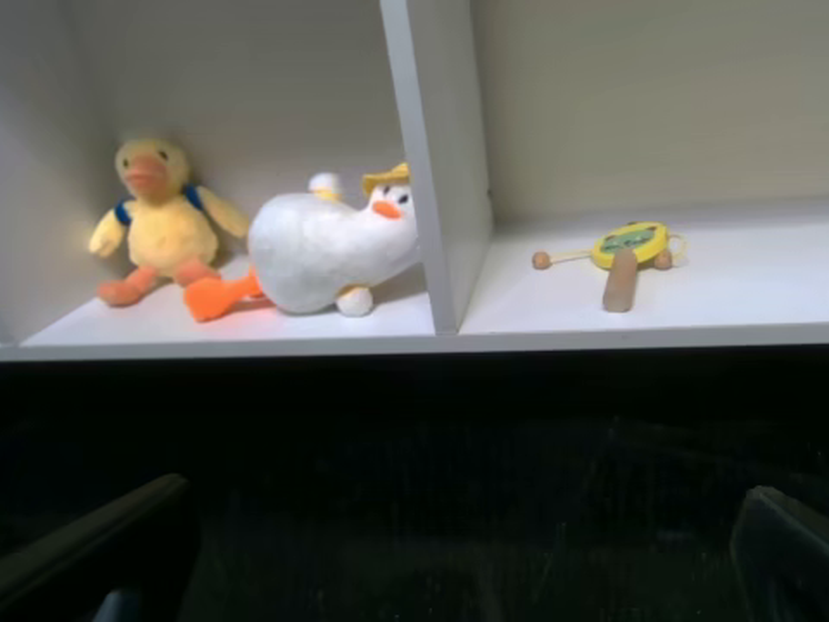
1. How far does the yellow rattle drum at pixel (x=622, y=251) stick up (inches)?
0.8 inches
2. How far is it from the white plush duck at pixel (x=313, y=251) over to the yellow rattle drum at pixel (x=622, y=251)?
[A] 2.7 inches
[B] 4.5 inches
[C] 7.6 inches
[C] 7.6 inches
